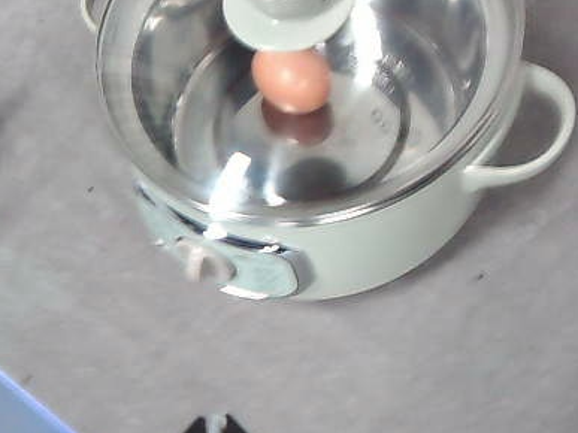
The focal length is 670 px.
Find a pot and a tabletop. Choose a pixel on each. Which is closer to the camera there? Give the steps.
Pot: pixel (353, 262), depth ≈ 39.1 cm
Tabletop: pixel (502, 396), depth ≈ 43.3 cm
Depths: 39.1 < 43.3
Answer: pot
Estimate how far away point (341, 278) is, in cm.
41.1
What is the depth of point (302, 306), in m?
0.478
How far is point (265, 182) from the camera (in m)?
0.480
